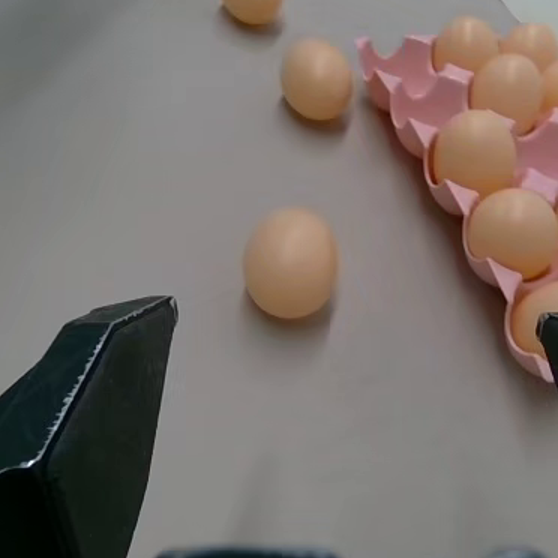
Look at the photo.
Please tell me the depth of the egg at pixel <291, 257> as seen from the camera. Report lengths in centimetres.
Around 22.7 cm.

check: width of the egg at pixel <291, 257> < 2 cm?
No.

